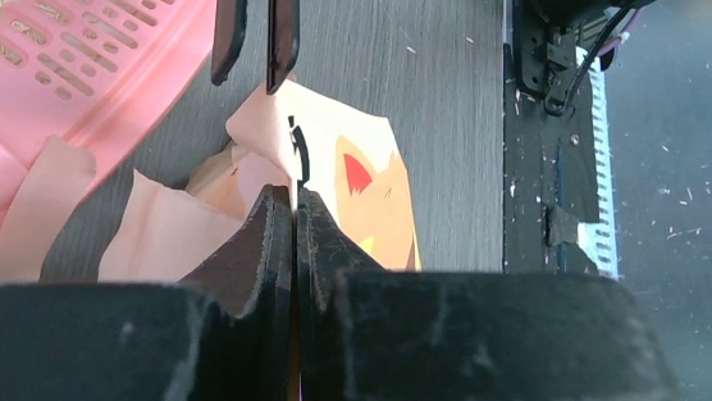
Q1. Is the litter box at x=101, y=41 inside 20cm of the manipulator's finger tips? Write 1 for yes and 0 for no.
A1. 1

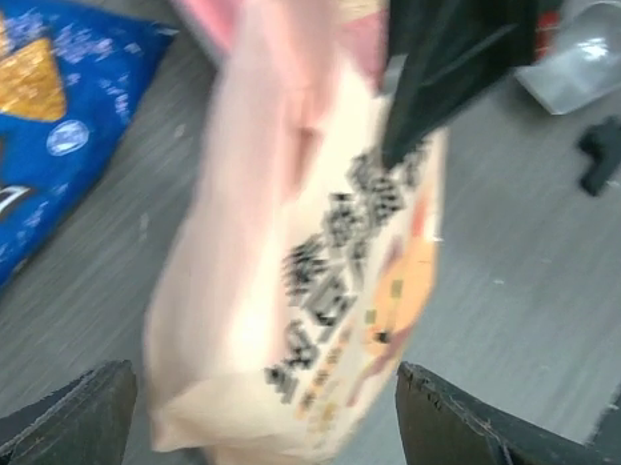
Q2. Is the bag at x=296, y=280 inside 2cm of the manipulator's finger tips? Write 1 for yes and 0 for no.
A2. 0

